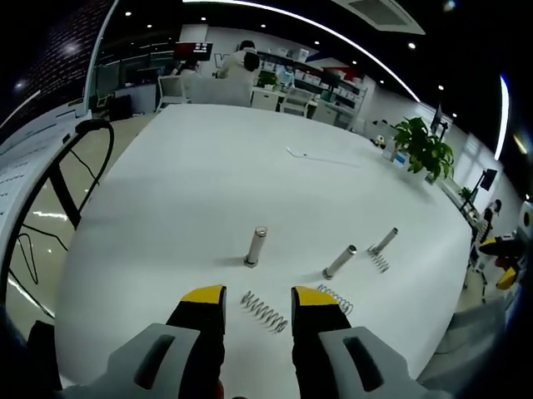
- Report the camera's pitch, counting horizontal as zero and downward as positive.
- 38°
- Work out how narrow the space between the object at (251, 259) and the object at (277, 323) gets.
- 3.3 cm
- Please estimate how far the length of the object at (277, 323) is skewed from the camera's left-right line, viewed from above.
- 40°
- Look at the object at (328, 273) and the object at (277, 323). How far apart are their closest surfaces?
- 7.9 cm
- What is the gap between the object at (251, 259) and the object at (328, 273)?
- 8.5 cm
